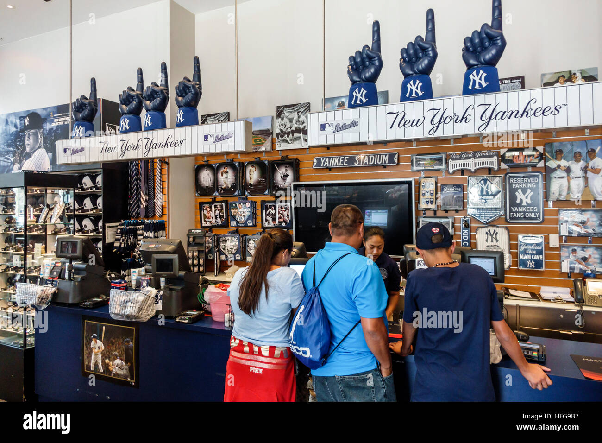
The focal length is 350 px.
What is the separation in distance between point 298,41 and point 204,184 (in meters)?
2.58

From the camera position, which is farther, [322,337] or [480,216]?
[480,216]

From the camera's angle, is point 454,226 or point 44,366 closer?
point 44,366

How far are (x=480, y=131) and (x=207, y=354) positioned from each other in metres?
2.53

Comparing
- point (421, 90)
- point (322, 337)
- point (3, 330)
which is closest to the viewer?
point (322, 337)

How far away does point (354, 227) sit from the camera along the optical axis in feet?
6.55

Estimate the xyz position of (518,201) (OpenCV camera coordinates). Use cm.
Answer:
(249, -23, 402)

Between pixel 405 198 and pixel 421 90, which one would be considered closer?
pixel 421 90

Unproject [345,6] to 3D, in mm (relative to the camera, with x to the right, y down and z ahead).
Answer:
(621, -3015, 4926)

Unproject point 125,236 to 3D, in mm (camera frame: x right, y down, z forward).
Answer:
(-2532, 211, 5066)

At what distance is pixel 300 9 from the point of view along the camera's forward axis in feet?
16.9

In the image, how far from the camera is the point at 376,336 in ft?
5.86

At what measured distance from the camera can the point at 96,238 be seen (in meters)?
5.19

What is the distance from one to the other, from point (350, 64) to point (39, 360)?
13.4 feet

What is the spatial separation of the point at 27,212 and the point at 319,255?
3472mm

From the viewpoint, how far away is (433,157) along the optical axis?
14.2 feet

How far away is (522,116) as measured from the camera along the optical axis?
6.95 ft

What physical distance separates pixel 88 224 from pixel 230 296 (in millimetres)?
4100

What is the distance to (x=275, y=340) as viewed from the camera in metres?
2.13

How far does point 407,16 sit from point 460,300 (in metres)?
4.23

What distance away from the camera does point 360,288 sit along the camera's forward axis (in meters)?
1.79

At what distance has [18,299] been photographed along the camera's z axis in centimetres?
346

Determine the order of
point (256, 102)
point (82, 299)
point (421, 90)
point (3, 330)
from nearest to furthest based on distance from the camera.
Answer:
point (421, 90), point (82, 299), point (3, 330), point (256, 102)
